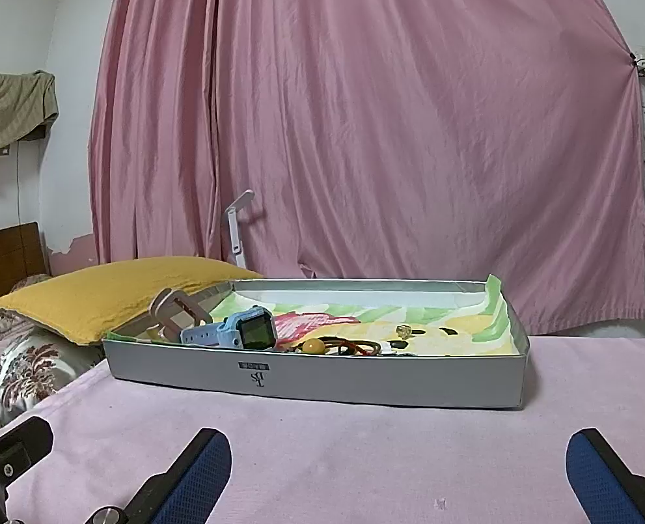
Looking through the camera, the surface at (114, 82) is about 1719 millimeters away.
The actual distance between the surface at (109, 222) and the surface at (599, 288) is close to 2242 millimeters.
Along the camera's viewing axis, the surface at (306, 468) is 191 millimeters out.
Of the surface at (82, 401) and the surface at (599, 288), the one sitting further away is the surface at (599, 288).
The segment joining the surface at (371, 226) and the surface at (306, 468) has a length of 1287 millimeters.
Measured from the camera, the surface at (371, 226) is 1442 millimeters away.
